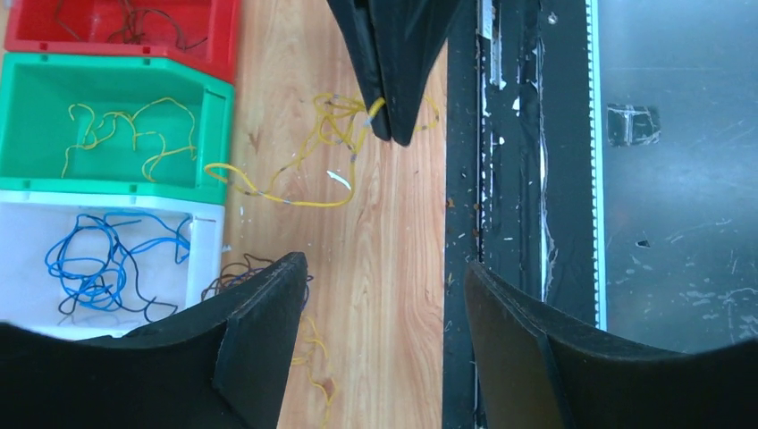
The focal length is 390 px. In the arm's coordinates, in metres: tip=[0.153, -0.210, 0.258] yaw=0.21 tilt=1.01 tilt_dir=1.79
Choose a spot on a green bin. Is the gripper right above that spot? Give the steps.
Green bin: at (214, 134)
Going straight down, the gripper lands at: (389, 269)
Error right in the image ≈ -0.170 m
Error up in the image ≈ 0.123 m
Image right, in the arm's axes = (cos(yaw), sin(yaw)) = (cos(0.21), sin(0.21)) = (0.978, 0.208)
Image up, in the arm's axes = (-sin(yaw), cos(yaw)) = (-0.208, 0.978)
Move = error right × image right + error up × image up = -0.170 × (0.978, 0.208) + 0.123 × (-0.208, 0.978) = (-0.192, 0.085) m
Target = tip + move = (0.153, -0.210) + (-0.192, 0.085) = (-0.039, -0.125) m
Length of the move = √((-0.192)² + 0.085²) = 0.210 m
Lined up (within 0.02 m)? 0.210 ≥ 0.02, so no
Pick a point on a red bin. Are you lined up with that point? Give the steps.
Red bin: at (223, 36)
Going straight down, the gripper lands at: (389, 269)
Error right in the image ≈ -0.168 m
Error up in the image ≈ 0.223 m
Image right, in the arm's axes = (cos(yaw), sin(yaw)) = (cos(0.21), sin(0.21)) = (0.978, 0.208)
Image up, in the arm's axes = (-sin(yaw), cos(yaw)) = (-0.208, 0.978)
Move = error right × image right + error up × image up = -0.168 × (0.978, 0.208) + 0.223 × (-0.208, 0.978) = (-0.211, 0.183) m
Target = tip + move = (0.153, -0.210) + (-0.211, 0.183) = (-0.058, -0.027) m
Length of the move = √((-0.211)² + 0.183²) = 0.279 m
Lined up (within 0.02 m)? 0.279 ≥ 0.02, so no
